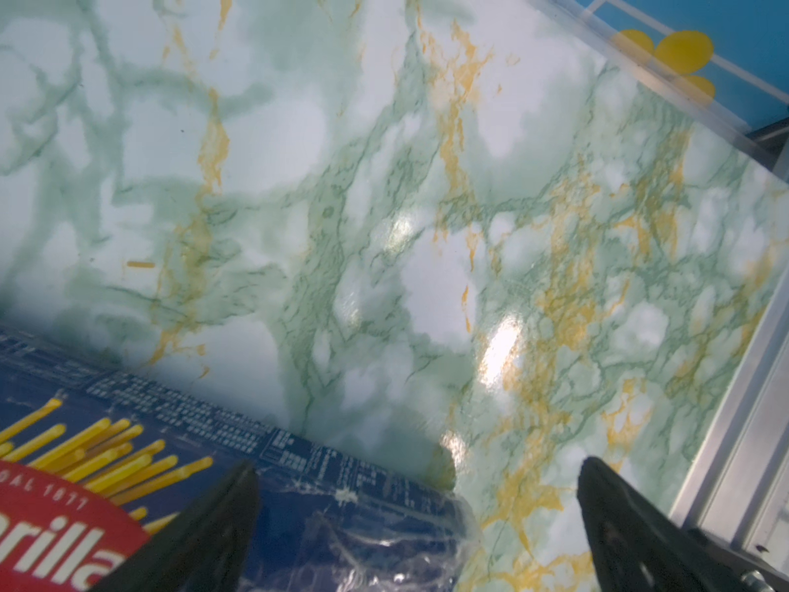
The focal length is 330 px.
[request] For a straight-on approach to the Barilla pack, what lateral and vertical repositioning does the gripper need first (centimetres)? Positive means right and up.
[reply] -9.9, +0.6
[request] How far off is the Barilla pack from whoever took this picture (centimetres)?
[reply] 9.5
